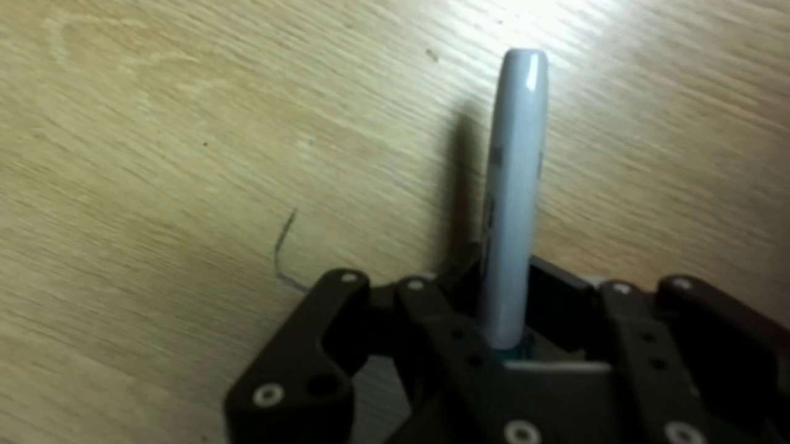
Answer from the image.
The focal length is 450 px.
(1) The marker — how wide is it in reality, in millimetres? Reply in plain English.
Solution: The physical width of the marker comes out to 14 mm.
(2) What's the camera's distance to the marker, in millimetres? Reply in plain English.
Solution: The range from the camera to the marker is 125 mm.
